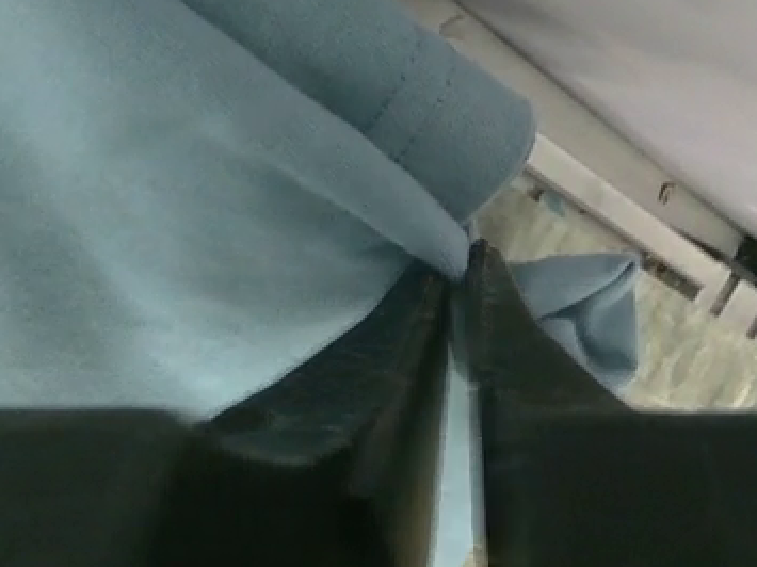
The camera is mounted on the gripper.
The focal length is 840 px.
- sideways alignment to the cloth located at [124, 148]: left: 2 in
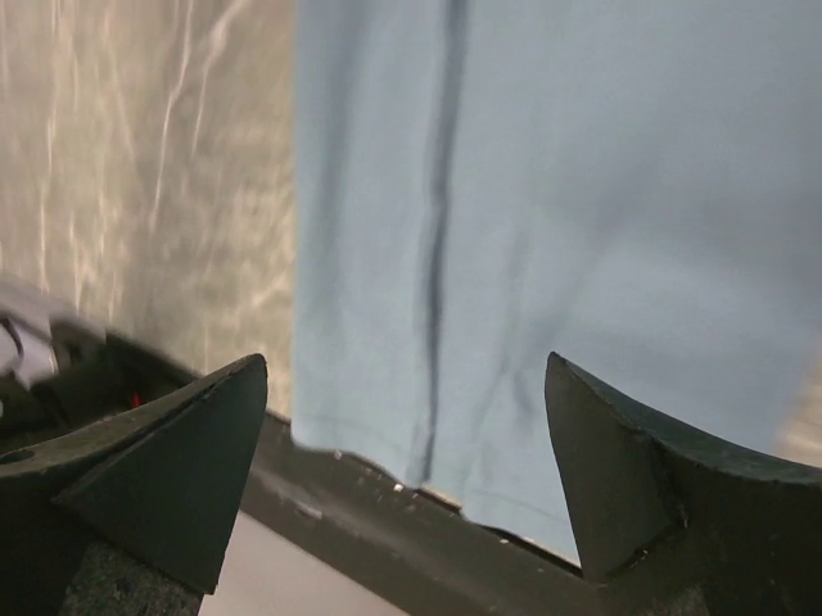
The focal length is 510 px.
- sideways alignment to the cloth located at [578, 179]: right: 3 in
